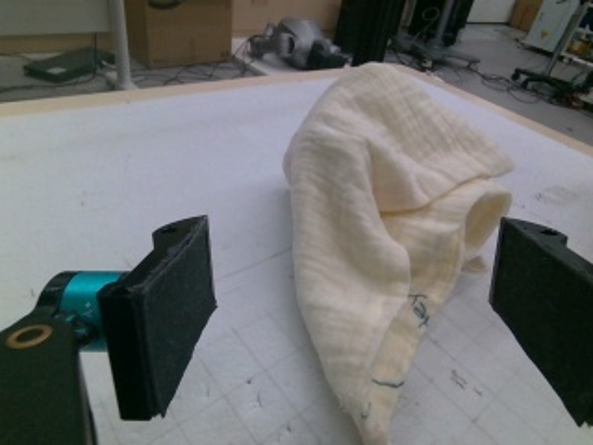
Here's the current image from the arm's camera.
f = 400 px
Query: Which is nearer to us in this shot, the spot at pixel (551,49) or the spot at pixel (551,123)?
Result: spot at pixel (551,123)
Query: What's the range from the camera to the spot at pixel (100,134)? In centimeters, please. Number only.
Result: 31.4
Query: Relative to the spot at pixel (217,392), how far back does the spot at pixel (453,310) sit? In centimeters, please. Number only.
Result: 5.3
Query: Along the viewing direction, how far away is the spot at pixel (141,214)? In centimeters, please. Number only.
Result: 24.6
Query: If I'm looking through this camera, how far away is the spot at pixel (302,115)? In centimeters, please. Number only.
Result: 39.9
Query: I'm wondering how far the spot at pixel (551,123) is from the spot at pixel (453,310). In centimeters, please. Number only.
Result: 287.4
